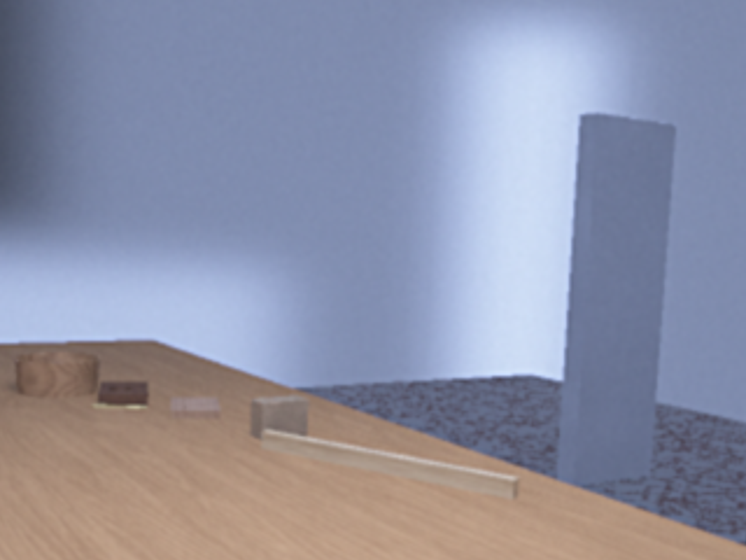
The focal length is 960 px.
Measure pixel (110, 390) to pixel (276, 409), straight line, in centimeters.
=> About 28.5 cm.
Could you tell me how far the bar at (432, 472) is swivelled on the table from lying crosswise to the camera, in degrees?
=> About 35 deg.
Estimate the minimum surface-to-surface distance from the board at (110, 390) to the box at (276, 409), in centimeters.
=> About 21.0 cm.
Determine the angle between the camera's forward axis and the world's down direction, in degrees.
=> About 87 deg.
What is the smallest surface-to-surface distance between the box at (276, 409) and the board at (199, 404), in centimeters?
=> About 10.3 cm.
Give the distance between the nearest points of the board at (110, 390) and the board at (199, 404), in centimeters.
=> About 2.7 cm.
